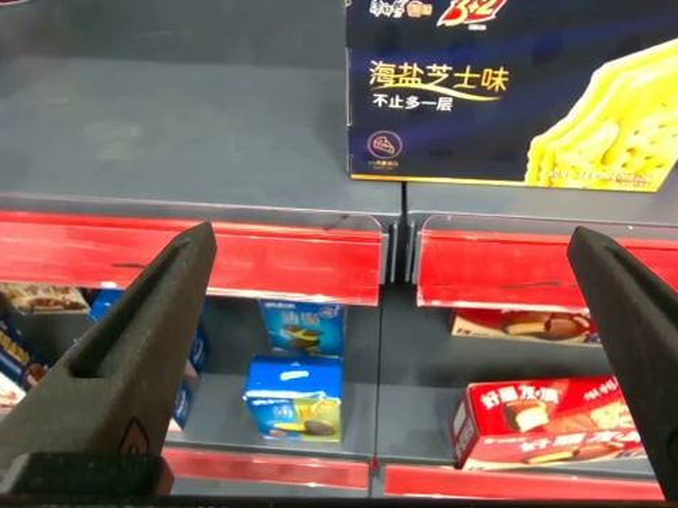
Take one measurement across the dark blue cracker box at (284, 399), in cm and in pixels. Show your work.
True span ~ 10.1 cm
Edge pixels: (245, 399), (341, 399)
Apparent span = 341 - 245 = 96 px
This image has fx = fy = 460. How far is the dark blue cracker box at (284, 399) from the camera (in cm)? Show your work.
Depth = focal length * true span / apparent span = 460 * 10.1 / 96 = 48.4 cm
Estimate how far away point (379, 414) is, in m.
0.593
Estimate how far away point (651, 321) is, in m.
0.090
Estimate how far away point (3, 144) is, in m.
0.265
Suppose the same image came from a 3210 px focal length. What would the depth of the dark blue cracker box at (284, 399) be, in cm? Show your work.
Depth = focal length * true span / apparent span = 3210 * 10.1 / 96 = 337.7 cm
